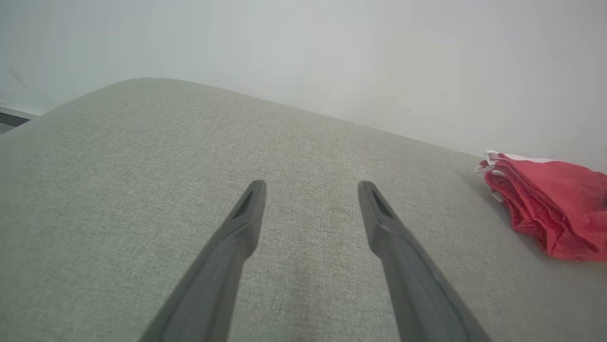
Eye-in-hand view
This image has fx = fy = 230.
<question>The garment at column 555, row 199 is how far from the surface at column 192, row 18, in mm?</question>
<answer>Close to 679 mm.</answer>
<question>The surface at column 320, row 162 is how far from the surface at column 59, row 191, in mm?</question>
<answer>Close to 238 mm.</answer>
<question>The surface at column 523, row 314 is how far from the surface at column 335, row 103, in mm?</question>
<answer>Close to 513 mm.</answer>
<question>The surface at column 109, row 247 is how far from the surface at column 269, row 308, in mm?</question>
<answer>Close to 116 mm.</answer>
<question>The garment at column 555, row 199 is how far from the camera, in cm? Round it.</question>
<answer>That's 22 cm.</answer>
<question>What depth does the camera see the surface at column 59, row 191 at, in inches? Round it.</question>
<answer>Maybe 7 in.</answer>
